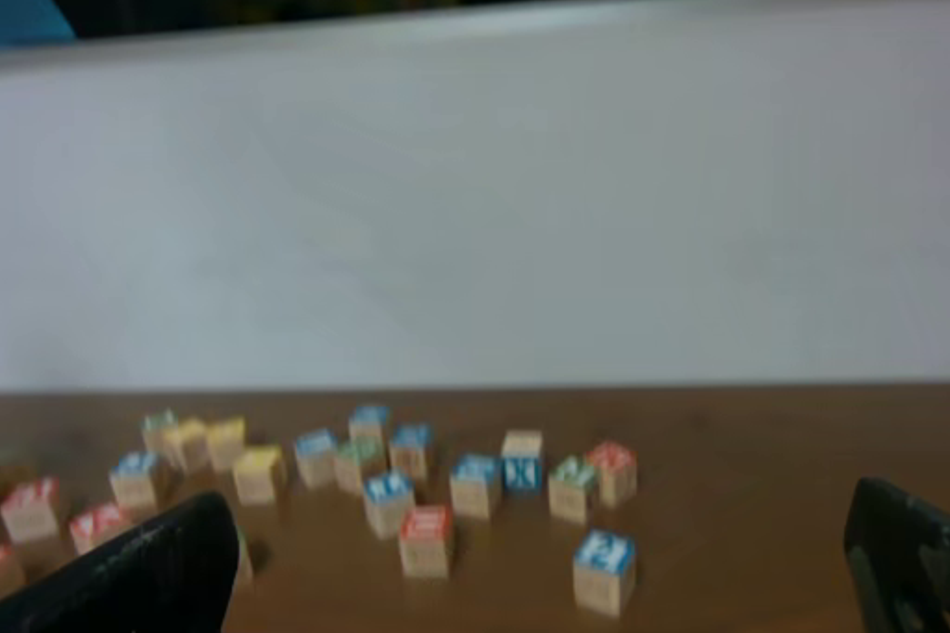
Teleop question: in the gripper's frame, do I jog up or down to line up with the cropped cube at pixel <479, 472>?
Down.

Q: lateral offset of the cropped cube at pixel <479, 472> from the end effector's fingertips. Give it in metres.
0.038 m left.

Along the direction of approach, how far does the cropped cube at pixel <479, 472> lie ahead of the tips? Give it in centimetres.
29.2 cm.

